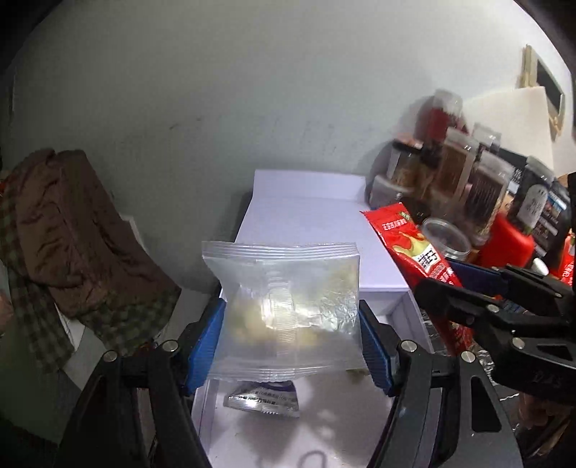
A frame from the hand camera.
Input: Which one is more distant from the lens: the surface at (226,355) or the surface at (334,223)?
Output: surface at (334,223)
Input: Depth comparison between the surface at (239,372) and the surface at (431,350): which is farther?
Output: surface at (431,350)
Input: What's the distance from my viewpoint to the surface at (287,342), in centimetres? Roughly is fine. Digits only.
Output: 10
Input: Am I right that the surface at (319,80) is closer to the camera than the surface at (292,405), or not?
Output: no
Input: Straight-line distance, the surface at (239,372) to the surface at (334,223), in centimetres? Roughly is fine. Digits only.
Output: 29
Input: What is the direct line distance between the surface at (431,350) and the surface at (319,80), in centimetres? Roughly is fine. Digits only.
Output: 44
